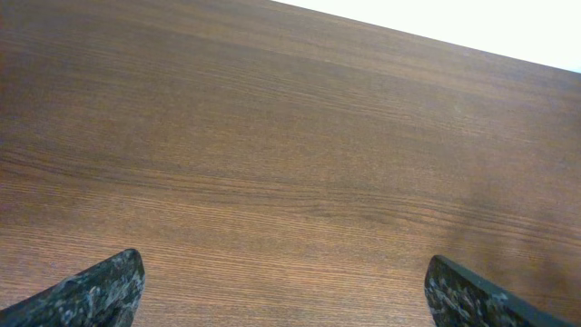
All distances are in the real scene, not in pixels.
**Let me check the distance from the spot at pixel (113,237) to the spot at pixel (126,207).**
3.2 centimetres

**Which one is more in the foreground, the spot at pixel (443,82) or the spot at pixel (113,237)?**
The spot at pixel (113,237)

**How much farther from the camera is the spot at pixel (208,55) than the spot at pixel (321,269)?**
13.1 centimetres

**What's the range from the camera to the spot at pixel (541,291)?**
35.5 centimetres

**Need depth of the spot at pixel (126,207) from the camera.**
30.3 centimetres

